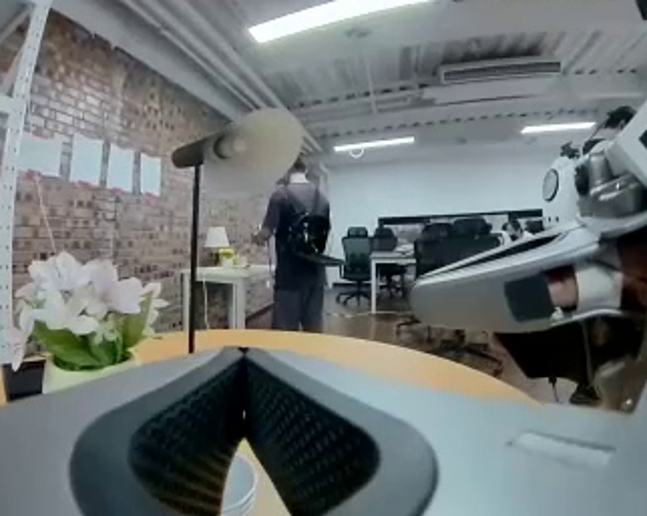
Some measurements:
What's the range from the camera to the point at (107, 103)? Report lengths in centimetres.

The point at (107, 103) sits about 139.7 cm away.

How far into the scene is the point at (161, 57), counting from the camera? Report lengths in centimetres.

181.5 cm or so.

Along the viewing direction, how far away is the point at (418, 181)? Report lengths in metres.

It's about 4.917 m away.

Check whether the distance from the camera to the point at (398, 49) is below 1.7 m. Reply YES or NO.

NO

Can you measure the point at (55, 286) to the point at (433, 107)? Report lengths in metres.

Just about 4.426 m.

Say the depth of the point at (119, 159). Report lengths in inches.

I'd say 61.3 in.

